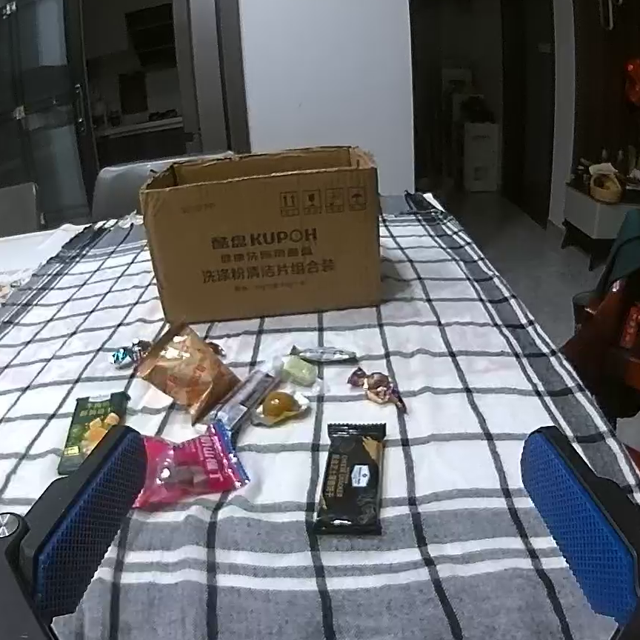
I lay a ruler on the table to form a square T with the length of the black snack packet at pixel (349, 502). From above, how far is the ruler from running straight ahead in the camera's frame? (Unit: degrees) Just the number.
83
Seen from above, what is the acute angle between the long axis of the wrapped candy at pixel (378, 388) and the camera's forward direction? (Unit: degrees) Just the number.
45
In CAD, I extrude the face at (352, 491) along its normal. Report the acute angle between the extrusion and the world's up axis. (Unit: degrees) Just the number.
1
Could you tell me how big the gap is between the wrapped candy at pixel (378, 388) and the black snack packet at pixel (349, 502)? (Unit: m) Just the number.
0.036
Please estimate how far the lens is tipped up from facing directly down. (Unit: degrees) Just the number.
60
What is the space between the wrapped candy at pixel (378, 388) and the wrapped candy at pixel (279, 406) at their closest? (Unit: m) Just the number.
0.039
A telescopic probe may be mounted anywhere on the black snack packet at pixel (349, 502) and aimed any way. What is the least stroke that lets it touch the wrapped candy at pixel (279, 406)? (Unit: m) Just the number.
0.035
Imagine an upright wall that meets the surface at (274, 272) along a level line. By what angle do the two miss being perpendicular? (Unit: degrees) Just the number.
88
